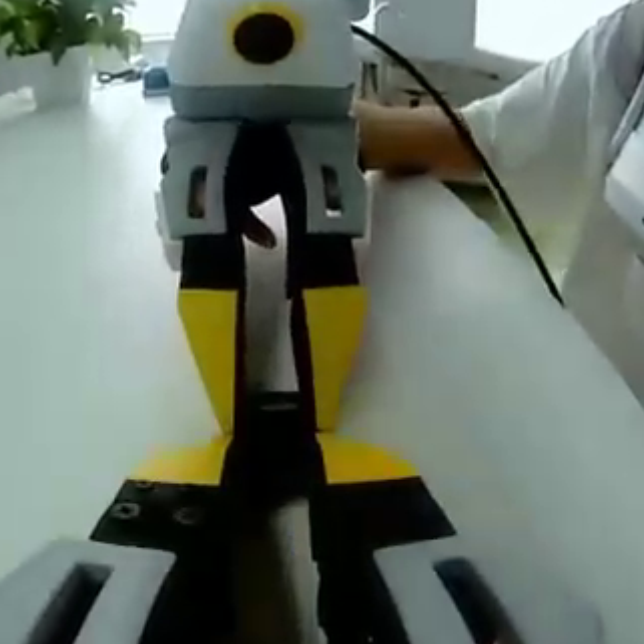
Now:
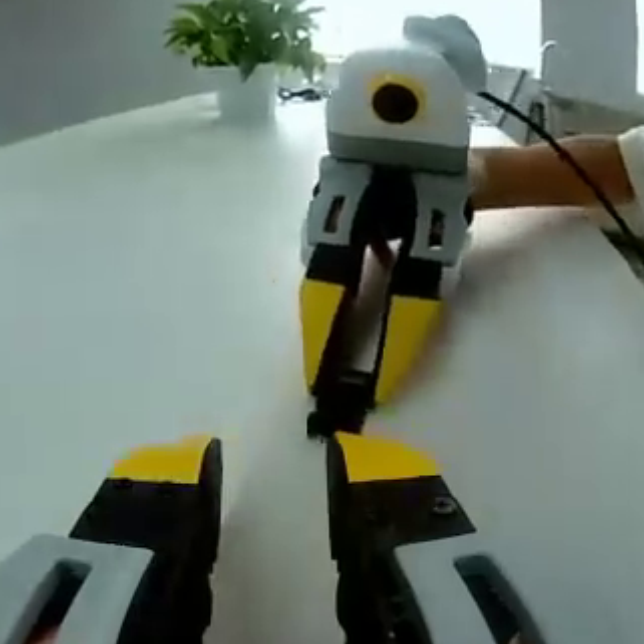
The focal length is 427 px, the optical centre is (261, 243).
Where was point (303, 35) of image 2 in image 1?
[117, 12]
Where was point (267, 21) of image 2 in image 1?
[80, 0]
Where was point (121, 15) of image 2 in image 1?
out of view
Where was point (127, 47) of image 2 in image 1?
out of view
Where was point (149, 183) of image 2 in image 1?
out of view
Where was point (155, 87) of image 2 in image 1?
out of view
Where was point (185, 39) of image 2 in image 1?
out of view
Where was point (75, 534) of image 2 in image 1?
on the gripper
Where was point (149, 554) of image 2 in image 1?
on the gripper
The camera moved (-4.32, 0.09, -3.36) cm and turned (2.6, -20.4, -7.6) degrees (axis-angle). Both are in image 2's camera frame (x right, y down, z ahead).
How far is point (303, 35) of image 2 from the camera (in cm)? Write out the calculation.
Match in image 1: (117, 12)
Lens distortion: too large to triangulate
Depth ≈ 90.2 cm
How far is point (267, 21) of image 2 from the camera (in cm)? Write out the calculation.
Match in image 1: (80, 0)
Lens distortion: too large to triangulate
Depth ≈ 87.1 cm
